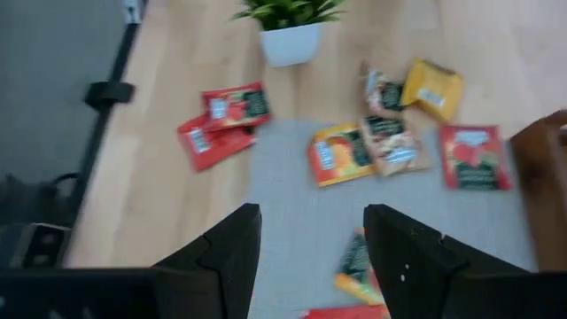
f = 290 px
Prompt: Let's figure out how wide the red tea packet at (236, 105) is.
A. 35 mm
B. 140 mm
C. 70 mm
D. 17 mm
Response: C

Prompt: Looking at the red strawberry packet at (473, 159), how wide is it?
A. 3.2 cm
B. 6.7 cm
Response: B

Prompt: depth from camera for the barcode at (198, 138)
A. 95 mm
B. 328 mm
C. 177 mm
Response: B

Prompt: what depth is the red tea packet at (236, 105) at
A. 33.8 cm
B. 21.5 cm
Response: A

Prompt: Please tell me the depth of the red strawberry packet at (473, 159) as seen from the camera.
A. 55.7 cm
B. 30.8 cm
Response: B

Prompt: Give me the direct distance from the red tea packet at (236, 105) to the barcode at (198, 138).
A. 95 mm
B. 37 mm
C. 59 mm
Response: C

